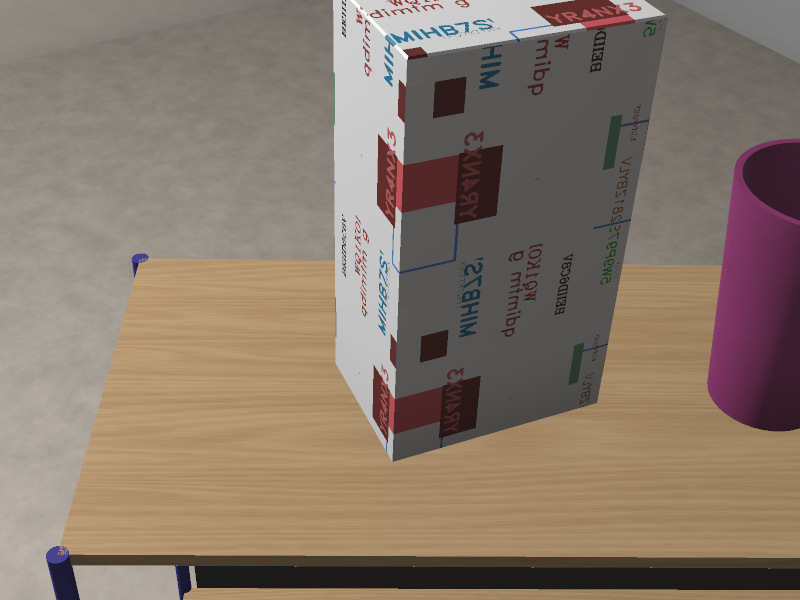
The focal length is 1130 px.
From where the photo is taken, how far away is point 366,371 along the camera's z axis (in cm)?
46.7

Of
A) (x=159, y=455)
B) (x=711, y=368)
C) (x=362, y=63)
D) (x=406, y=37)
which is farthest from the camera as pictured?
(x=711, y=368)

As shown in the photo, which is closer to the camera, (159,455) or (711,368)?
(159,455)

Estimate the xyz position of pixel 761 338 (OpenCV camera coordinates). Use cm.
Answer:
(14.5, 1.5, 45.4)

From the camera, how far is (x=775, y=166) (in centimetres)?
46.6

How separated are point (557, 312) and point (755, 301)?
7.8cm

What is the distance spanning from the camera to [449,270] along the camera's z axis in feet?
1.35

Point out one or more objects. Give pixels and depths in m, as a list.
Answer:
- box [483,205]: 0.401 m

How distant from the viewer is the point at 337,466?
0.46 meters

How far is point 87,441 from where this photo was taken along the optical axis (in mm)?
2037

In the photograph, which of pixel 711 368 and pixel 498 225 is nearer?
pixel 498 225

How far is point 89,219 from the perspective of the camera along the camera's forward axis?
2598 mm

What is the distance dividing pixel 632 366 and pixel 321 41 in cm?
299.3

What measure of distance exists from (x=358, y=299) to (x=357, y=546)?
0.319ft

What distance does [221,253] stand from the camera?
8.226 feet

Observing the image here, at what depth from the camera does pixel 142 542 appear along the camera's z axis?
426 millimetres

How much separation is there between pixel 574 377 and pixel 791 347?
0.09 metres

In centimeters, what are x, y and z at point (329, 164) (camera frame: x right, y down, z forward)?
(-17.5, -33.7, 282.1)
